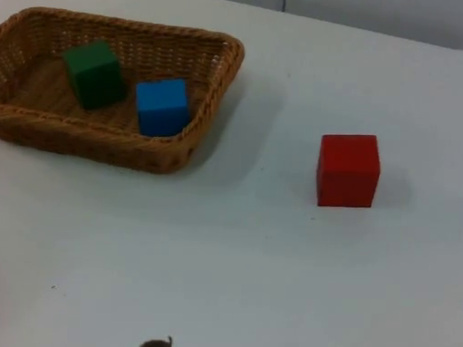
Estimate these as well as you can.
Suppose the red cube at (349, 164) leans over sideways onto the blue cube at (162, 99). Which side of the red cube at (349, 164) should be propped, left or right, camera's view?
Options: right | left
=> left
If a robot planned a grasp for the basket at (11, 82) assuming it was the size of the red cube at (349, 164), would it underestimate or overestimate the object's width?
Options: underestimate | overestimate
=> underestimate
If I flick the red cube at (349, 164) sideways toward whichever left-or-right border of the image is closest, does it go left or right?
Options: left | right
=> right
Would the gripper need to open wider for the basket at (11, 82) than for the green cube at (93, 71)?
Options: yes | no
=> yes
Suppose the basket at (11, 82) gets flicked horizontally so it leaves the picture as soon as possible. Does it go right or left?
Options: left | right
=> left
